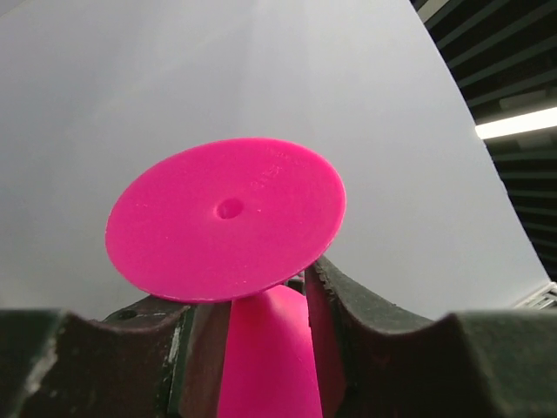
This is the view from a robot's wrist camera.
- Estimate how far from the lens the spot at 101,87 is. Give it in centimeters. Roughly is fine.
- 62 cm
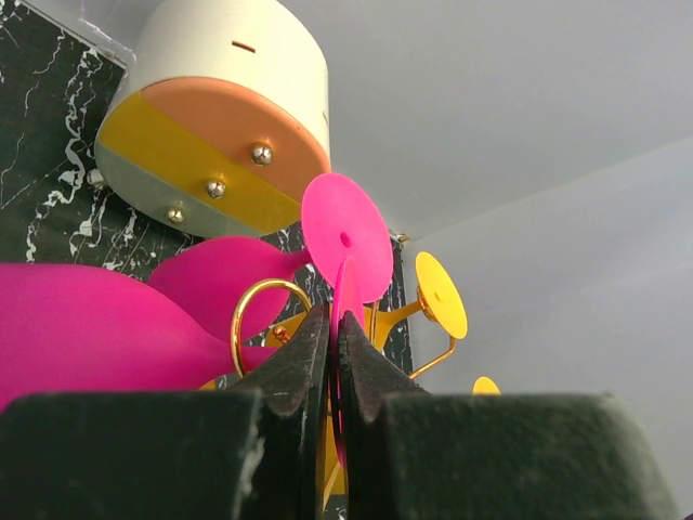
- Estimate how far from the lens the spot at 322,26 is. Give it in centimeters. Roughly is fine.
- 58 cm
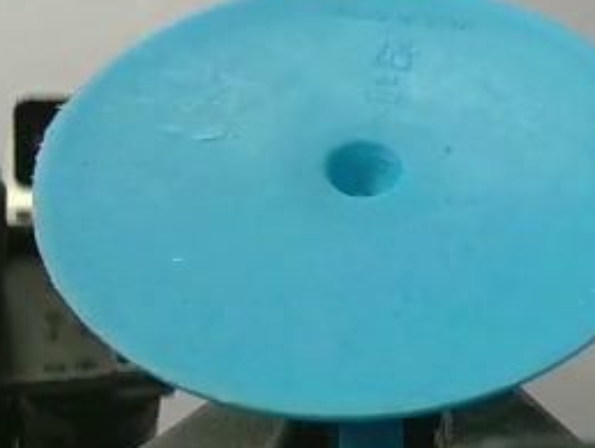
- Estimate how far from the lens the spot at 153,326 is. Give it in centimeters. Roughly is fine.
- 9 cm
